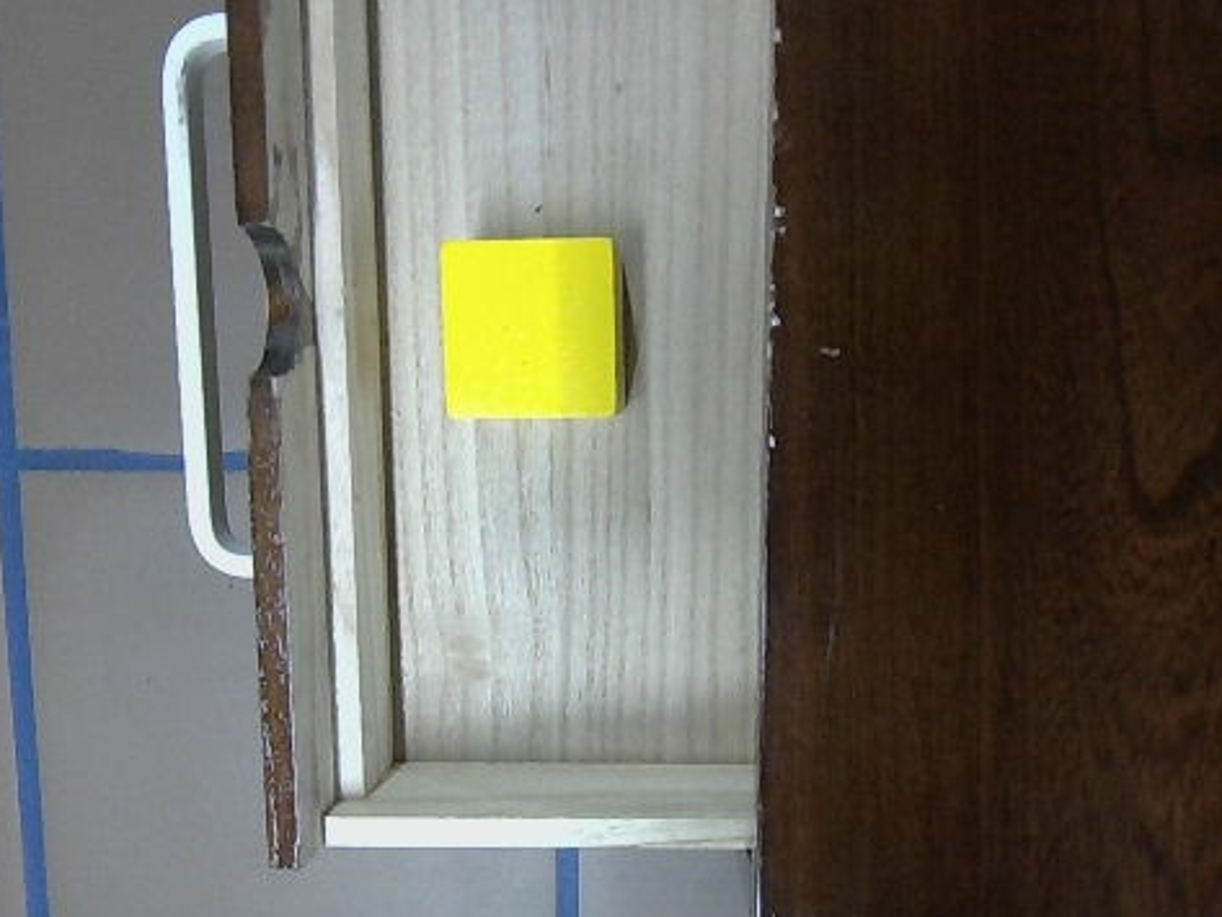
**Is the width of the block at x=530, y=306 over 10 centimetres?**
No.

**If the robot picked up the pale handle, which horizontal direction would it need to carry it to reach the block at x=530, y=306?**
Right.

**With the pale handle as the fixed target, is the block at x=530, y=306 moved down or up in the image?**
Up.

